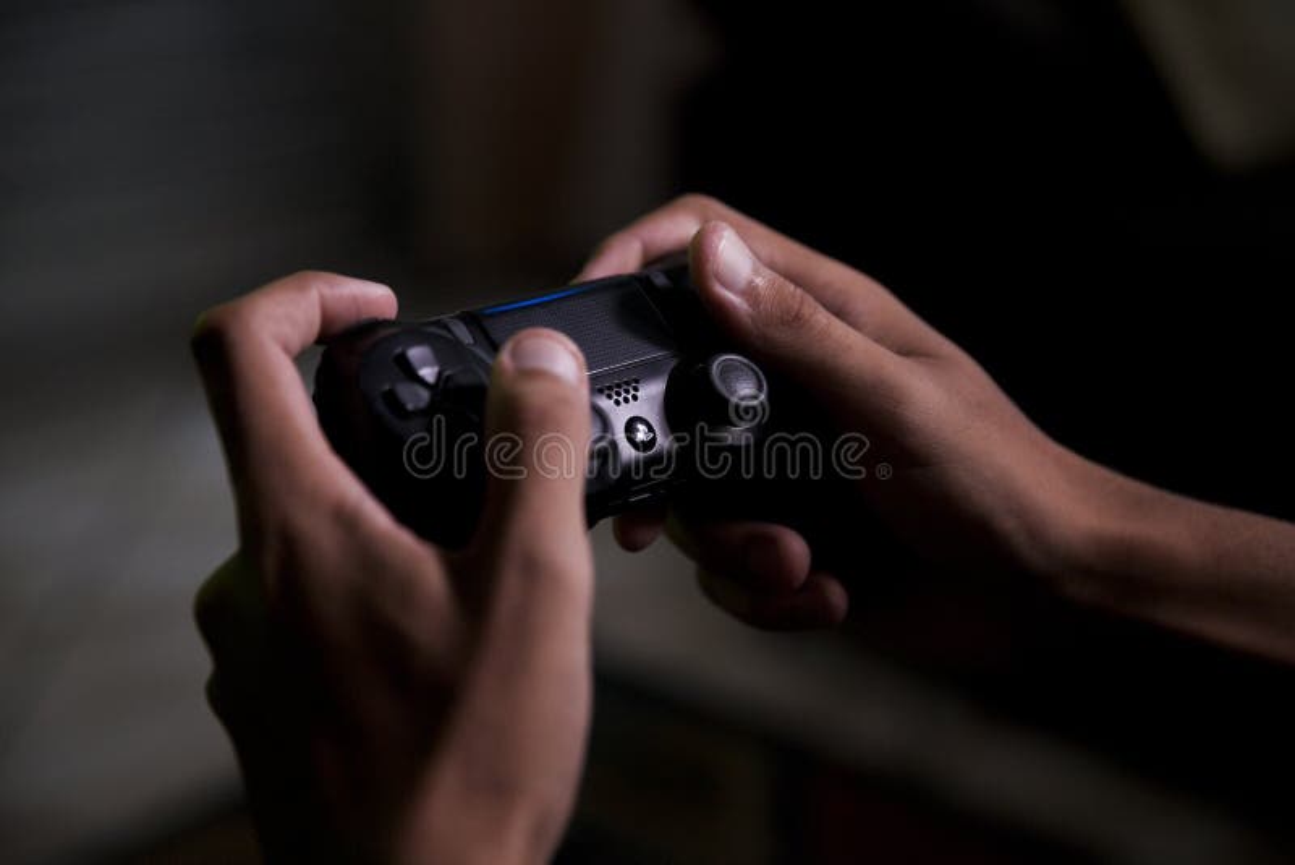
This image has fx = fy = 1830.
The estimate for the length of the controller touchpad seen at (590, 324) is 5 cm.
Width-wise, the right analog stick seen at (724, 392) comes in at 2 cm.
